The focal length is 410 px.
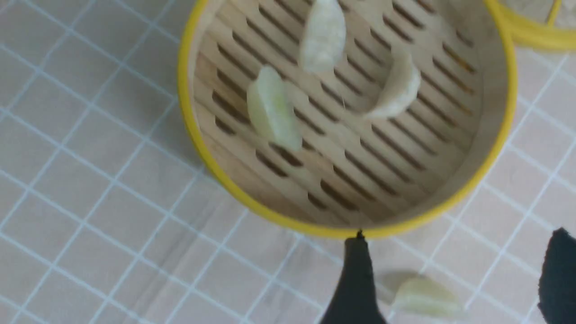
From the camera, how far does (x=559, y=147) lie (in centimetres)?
33.5

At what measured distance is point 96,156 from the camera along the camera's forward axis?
30.8 cm

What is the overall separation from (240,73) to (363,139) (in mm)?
100

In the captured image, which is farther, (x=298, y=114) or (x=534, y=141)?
(x=534, y=141)

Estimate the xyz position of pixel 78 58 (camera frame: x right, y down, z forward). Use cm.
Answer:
(-16.4, -8.4, 30.9)

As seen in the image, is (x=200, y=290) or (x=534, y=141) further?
(x=534, y=141)

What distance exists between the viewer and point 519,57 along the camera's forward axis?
335mm

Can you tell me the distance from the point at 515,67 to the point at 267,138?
0.557ft

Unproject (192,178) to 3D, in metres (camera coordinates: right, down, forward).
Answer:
(-0.080, 0.007, 0.313)

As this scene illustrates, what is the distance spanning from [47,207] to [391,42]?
0.283 m

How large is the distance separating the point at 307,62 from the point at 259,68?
3.4cm

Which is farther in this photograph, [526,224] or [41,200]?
[526,224]

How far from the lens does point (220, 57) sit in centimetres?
29.1

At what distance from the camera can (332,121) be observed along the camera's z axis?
0.969 feet

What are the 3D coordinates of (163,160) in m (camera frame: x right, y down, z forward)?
(-0.102, -0.007, 0.312)

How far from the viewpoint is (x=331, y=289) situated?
319 mm

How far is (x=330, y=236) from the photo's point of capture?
26.0cm

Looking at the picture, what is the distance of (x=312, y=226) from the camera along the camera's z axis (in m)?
0.258

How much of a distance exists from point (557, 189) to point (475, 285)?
0.104 m

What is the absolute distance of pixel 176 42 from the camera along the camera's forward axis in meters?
0.315

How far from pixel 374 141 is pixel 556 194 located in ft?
0.541
